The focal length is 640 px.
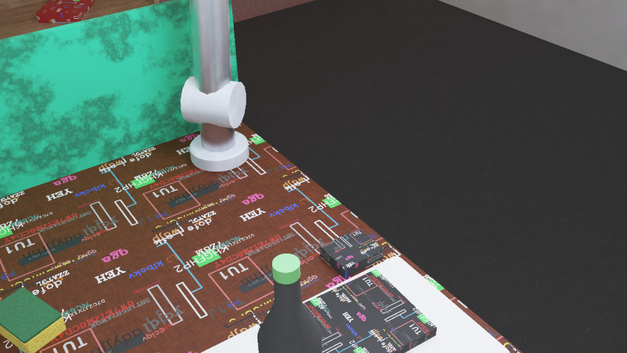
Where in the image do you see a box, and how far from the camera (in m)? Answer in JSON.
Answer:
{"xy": [351, 253], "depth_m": 1.114}

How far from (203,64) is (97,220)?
36.5 centimetres

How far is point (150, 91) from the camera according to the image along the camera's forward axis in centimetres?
138.0

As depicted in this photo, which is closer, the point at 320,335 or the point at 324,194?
the point at 320,335

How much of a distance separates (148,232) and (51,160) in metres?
0.294

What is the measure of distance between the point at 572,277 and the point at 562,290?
3.05 inches

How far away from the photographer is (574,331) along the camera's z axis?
1.967m

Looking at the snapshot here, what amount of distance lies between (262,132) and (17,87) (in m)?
1.766

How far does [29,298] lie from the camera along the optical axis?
1.019 metres

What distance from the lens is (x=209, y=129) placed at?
4.362 feet

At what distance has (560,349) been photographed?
191.3 centimetres

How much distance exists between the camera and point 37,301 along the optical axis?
1.013m

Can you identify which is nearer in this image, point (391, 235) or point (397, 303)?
point (397, 303)

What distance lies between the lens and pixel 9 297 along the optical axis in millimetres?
1022

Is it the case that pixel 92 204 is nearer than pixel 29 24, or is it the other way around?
pixel 92 204

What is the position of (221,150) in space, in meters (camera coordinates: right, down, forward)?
(-0.195, -0.056, 1.359)

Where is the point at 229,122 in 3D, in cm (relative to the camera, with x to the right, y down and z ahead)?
(-17.0, -10.9, 129.4)

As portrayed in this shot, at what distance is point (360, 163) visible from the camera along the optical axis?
2729 mm
